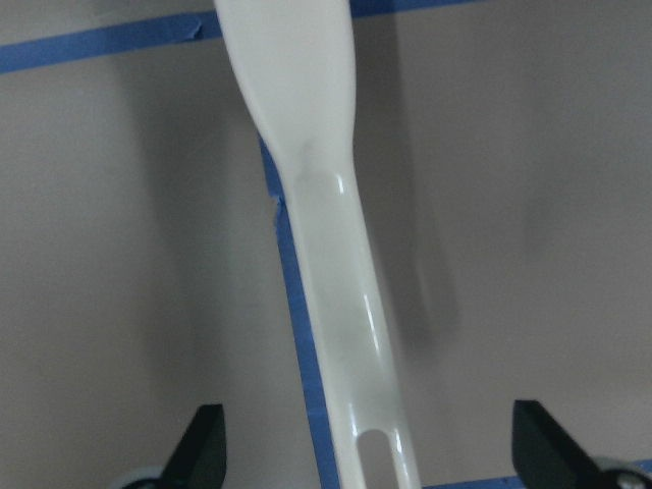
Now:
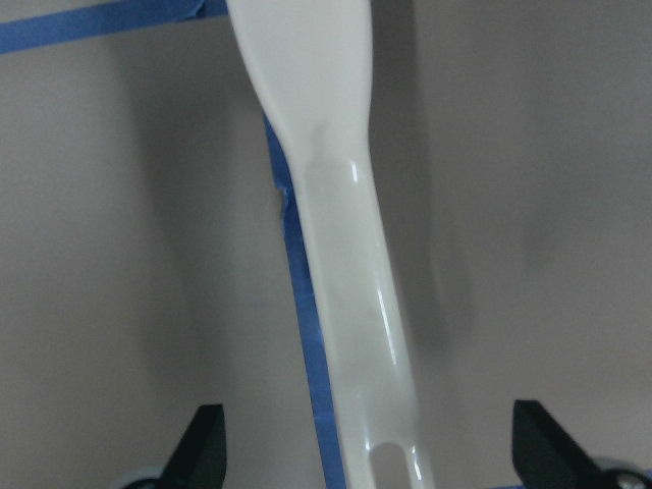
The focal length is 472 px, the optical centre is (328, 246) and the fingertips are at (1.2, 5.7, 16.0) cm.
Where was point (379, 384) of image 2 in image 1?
[365, 373]
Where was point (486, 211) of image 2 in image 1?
[470, 215]
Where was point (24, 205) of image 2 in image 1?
[31, 210]
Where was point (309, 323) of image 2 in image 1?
[301, 323]
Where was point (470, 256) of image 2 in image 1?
[455, 259]
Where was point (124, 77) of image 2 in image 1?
[127, 93]
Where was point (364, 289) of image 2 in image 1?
[350, 292]
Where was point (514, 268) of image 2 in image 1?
[499, 270]
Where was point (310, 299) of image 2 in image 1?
[302, 299]
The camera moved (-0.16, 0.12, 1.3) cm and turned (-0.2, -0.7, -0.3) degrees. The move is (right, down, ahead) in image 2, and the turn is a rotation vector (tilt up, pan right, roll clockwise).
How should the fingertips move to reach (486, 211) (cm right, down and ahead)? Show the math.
Match in image 1: (470, 215)
Lens distortion: small
With the camera's turn undone = (470, 215) rotated by (0.2, 0.7, 0.3) degrees = (477, 214)
Disparity in x = 477 − 486 = -9 px, too small to triangulate
Estimated depth ≈ 19.5 cm
Right of the camera = (x − centre x) × depth / focal length = (486 − 328) × 19.5 / 472 = 6.5 cm
Down from the camera = (y − centre y) × depth / focal length = (211 − 246) × 19.5 / 472 = -1.4 cm
Offset = (right, down, depth) − fingertips = (6.5, -1.4, 19.5) − (1.2, 5.7, 16.0) = (5.3, -7.1, 3.5) cm
Between the fingers? no
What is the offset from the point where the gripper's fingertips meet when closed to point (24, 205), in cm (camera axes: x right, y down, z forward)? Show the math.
Match in image 1: (31, 210)
Lens distortion: small
With the camera's turn undone = (31, 210) rotated by (0.2, 0.7, 0.3) degrees = (39, 207)
Disparity in x = 39 − 24 = 15 px
Pixels from centre = 39 − 328 = -289 px
Depth = (focal length × move right − pixels from centre × move ahead) / disparity = (472 × (-0.16) − (-289) × 1.3) / 15 = (-75.52 − (-375.7)) / 15 = 300.18 / 15 = 20.0 cm
Right of the camera = (x − centre x) × depth / focal length = (24 − 328) × 20.0 / 472 = -12.9 cm
Down from the camera = (y − centre y) × depth / focal length = (205 − 246) × 20.0 / 472 = -1.7 cm
Offset = (right, down, depth) − fingertips = (-12.9, -1.7, 20.0) − (1.2, 5.7, 16.0) = (-14.1, -7.4, 4.0) cm
Between the fingers? no
